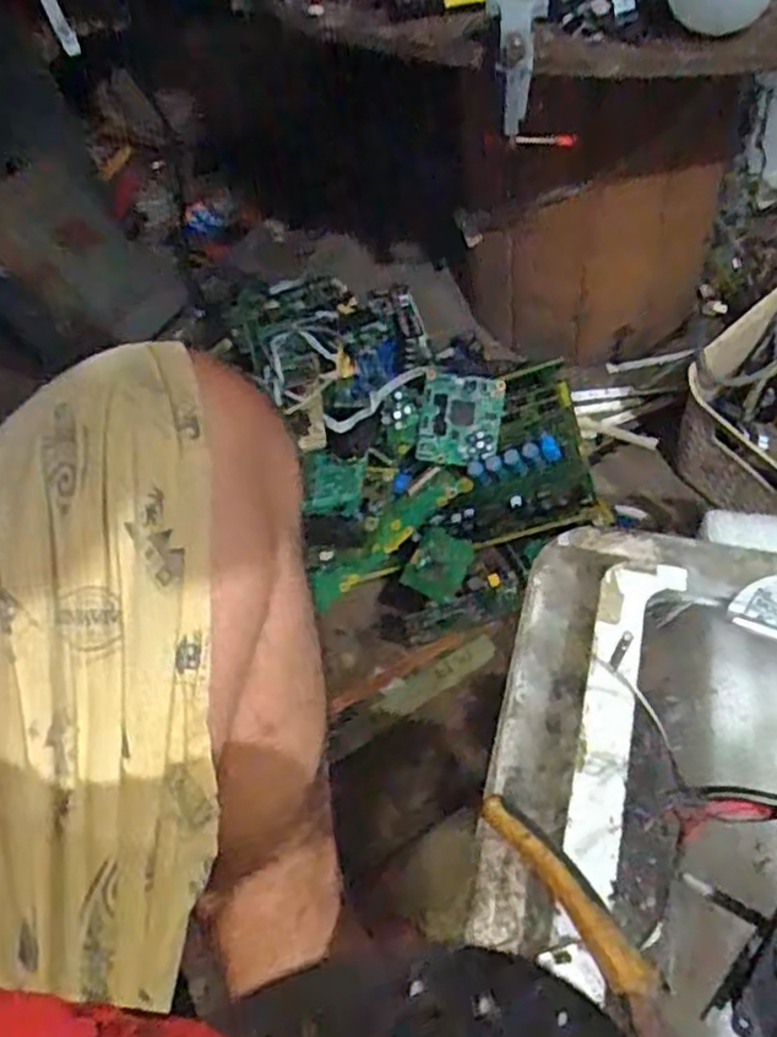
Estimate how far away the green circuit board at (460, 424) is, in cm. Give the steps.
Opposite edges: (466, 375), (454, 467)
Real size ≈ 9.7 cm
Apparent size = sqrt((466 - 454)^2 + (467 - 375)^2) = 93 px
Focal length ≈ 810 px
Depth = focal length * real size / apparent size = 810 * 9.7 / 93 = 84.5 cm
